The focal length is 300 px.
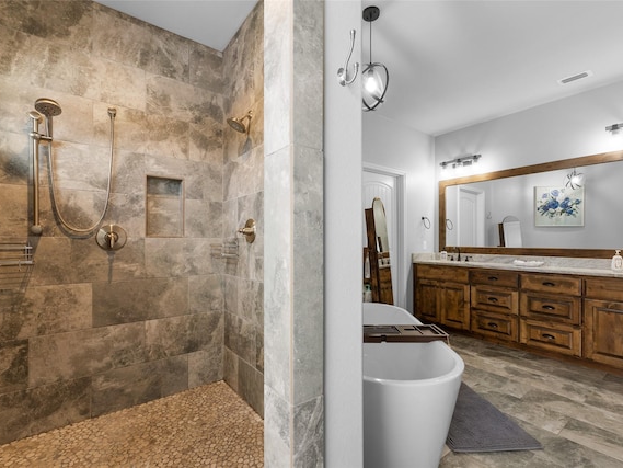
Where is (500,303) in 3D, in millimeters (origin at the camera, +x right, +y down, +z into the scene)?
(2064, 750, 3219)

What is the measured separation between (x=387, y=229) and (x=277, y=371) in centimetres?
297

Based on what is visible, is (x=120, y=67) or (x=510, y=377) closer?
(x=120, y=67)

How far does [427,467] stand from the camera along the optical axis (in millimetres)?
1354

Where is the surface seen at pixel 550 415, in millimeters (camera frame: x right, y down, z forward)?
(1614, 1228, 1992)

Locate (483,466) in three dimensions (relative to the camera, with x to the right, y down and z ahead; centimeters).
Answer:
(91, 123, 157)

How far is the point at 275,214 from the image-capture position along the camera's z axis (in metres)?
0.90

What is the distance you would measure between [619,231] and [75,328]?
465cm

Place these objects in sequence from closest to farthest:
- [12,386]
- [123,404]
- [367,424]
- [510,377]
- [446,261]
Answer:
[367,424] < [12,386] < [123,404] < [510,377] < [446,261]

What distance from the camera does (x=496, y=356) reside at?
299 cm

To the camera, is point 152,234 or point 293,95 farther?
point 152,234

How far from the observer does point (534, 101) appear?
3.30 m

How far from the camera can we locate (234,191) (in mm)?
2305

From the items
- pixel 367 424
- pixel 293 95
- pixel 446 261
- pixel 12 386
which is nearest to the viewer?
pixel 293 95

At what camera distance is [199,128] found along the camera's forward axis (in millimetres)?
2396

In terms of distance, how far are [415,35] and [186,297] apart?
2696 mm

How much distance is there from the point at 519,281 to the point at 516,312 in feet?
1.11

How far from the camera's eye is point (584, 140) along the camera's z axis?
3078 millimetres

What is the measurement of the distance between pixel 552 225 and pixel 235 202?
11.3 ft

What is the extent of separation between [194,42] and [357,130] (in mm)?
2113

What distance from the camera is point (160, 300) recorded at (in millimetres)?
2232

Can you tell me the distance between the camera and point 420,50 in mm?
2486

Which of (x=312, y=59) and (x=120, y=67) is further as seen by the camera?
(x=120, y=67)
